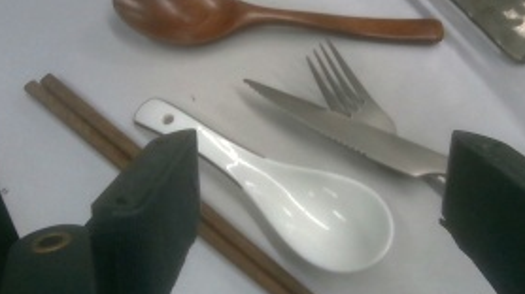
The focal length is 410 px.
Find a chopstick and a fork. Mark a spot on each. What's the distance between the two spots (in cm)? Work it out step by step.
Chopstick: at (63, 104), depth ~ 20.1 cm
Fork: at (350, 102), depth ~ 21.8 cm
Difference across the image ~ 14.4 cm
Depth difference = 21.8 - 20.1 = 1.7 cm
Total distance = sqrt(difference across the image**2 + depth difference**2) = sqrt(14.4**2 + 1.7**2) = 14.5 cm
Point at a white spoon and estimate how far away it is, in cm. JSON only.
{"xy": [327, 215], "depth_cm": 18.3}
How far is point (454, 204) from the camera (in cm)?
9.4
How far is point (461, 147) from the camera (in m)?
0.090
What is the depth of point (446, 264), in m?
0.192
